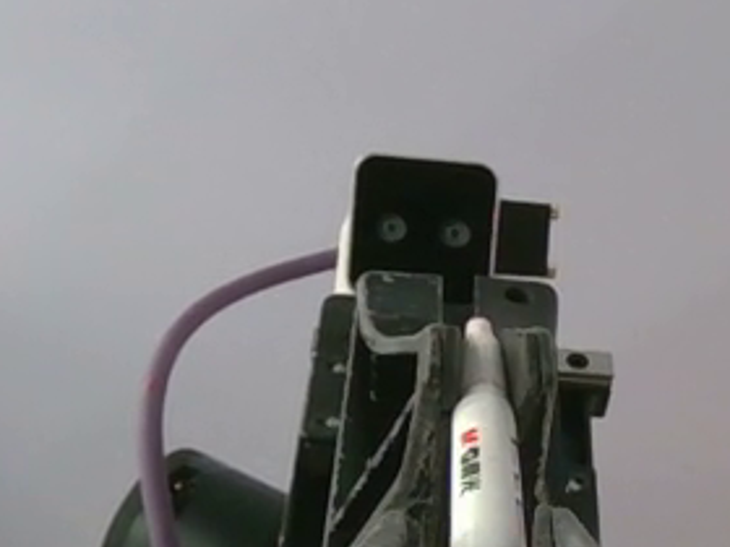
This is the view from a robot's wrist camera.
Q: Find the distance between pixel (217, 504) and the camera. In inches, please. A rough figure will do.
A: ~13 inches.
Q: Between pixel (290, 6) and pixel (43, 3), what's the distance (inches)? A rough figure will do.
A: ~6 inches.
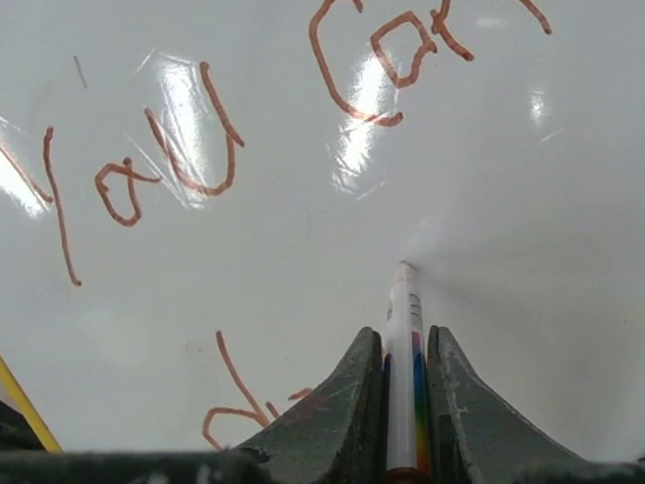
Q: Find the distance between pixel (597, 226) and the camera. In inches, please. A rough figure will do.
A: ~8 inches.
Q: Between pixel (633, 287) and pixel (597, 226), what's the distance (inches)? A rough figure will do.
A: ~1 inch.
